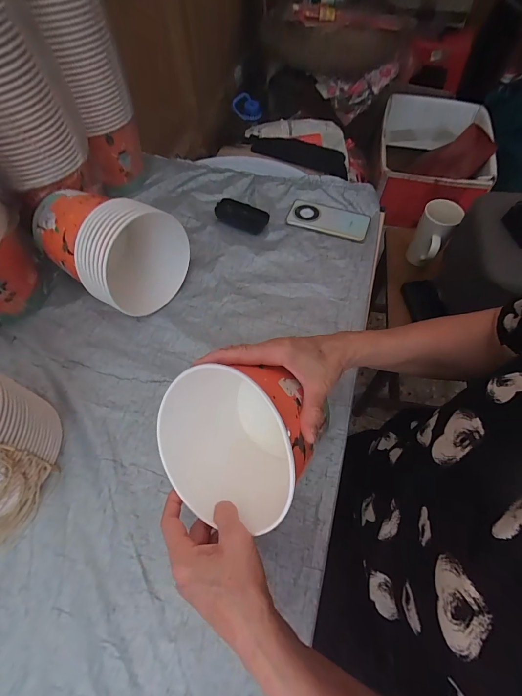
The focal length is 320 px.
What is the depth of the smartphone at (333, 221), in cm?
67.3
